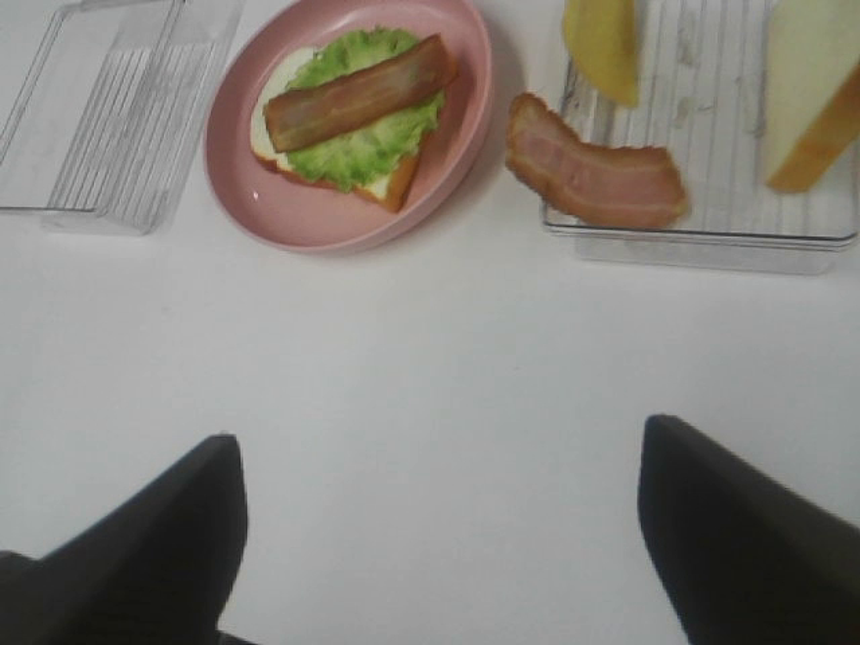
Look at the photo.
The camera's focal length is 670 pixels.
How far is the bacon strip at (303, 117) from the fingertips, broken down into sideways, up-down and forward-back?
A) left by 7.4 cm, up by 2.7 cm and forward by 34.2 cm
B) left by 7.4 cm, down by 2.7 cm and forward by 34.2 cm
C) right by 7.4 cm, up by 2.7 cm and forward by 34.2 cm
D) right by 7.4 cm, down by 2.7 cm and forward by 34.2 cm
=> A
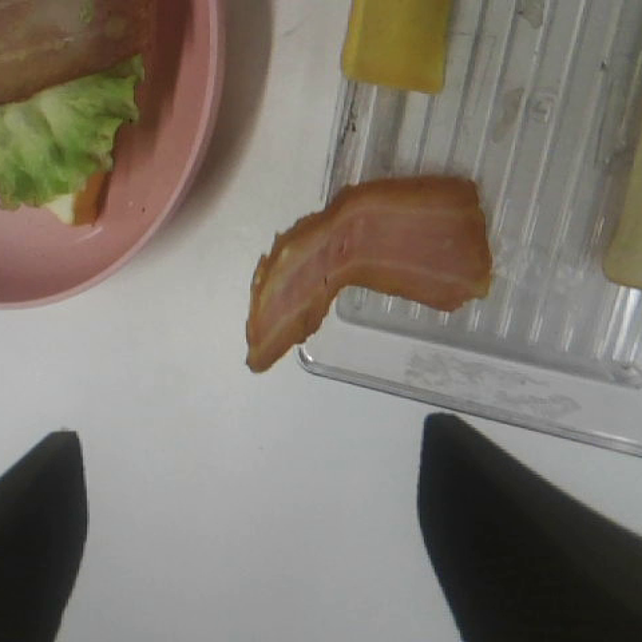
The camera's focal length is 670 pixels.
How far is the bacon strip at (401, 237) from the fingertips, broken down into sideways, up-down and forward-back?
A) left by 6.4 cm, up by 0.3 cm and forward by 14.1 cm
B) right by 6.4 cm, up by 0.3 cm and forward by 14.1 cm
=> B
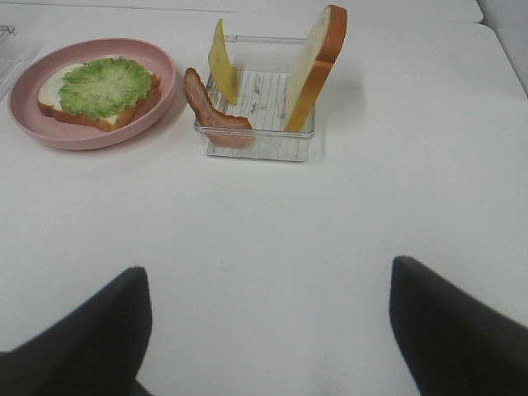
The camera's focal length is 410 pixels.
How far is the bread at (323, 43) from the fingertips, broken down into sideways, up-down and forward-back?
A) left by 6.7 cm, down by 5.5 cm and forward by 33.7 cm
B) right by 6.7 cm, up by 5.5 cm and forward by 33.7 cm
C) left by 6.7 cm, up by 5.5 cm and forward by 33.7 cm
D) right by 6.7 cm, down by 5.5 cm and forward by 33.7 cm
=> B
